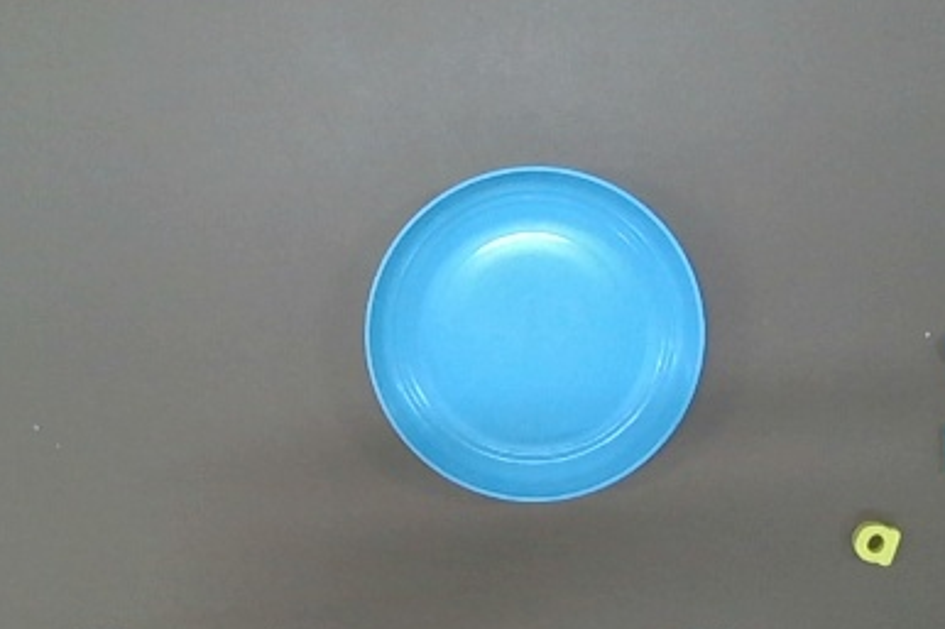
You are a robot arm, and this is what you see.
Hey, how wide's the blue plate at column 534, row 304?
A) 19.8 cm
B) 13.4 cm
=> A
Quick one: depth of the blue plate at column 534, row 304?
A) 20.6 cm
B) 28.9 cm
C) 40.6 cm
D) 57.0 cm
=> D
